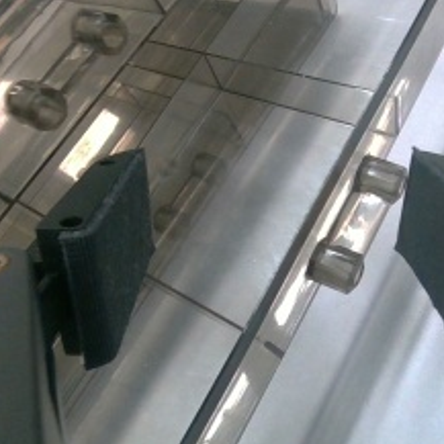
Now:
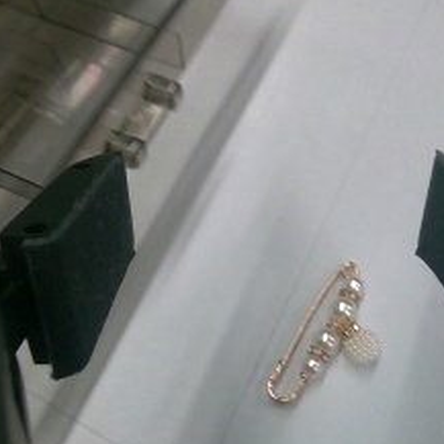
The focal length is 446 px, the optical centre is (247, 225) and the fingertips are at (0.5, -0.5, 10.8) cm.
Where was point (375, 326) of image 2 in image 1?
out of view
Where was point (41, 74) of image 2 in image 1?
[219, 147]
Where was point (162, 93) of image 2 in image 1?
[385, 184]
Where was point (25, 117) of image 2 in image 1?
[201, 199]
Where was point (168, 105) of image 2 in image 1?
[392, 198]
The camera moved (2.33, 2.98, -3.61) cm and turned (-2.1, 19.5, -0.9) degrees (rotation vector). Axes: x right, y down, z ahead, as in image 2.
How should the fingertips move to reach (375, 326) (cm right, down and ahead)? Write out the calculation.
In image 1: out of view, so can't triangulate
Estimated depth ≈ 16.0 cm
Right of the camera = (x - centre x) * depth / focal length = (375 - 247) * 16.0 / 446 = 4.6 cm
Down from the camera = (y - centre y) * depth / focal length = (326 - 225) * 16.0 / 446 = 3.6 cm
From the fingertips = (right, down, depth) - fingertips = (4.6, 3.6, 16.0) - (0.5, -0.5, 10.8) = (4.1, 4.1, 5.2) cm
Between the fingers? no
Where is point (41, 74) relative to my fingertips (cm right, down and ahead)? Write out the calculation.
In image 1: (219, 147)
Lens distortion: small
Without the rotation = (219, 147) rotated by (2.1, -19.5, 0.9) degrees = (58, 121)
Disparity in y = 121 - 74 = 47 px
Pixels from centre = 121 - 225 = -104 px
Depth = (focal length * move down - pixels from centre * move ahead) / disparity = (446 * 2.98 - (-104) * (-3.61)) / 47 = (1329.08 - 375.44) / 47 = 953.64 / 47 = 20.3 cm
Right of the camera = (x - centre x) * depth / focal length = (41 - 247) * 20.3 / 446 = -9.4 cm
Down from the camera = (y - centre y) * depth / focal length = (74 - 225) * 20.3 / 446 = -6.9 cm
From the fingertips = (right, down, depth) - fingertips = (-9.4, -6.9, 20.3) - (0.5, -0.5, 10.8) = (-9.9, -6.4, 9.5) cm
Between the fingers? no
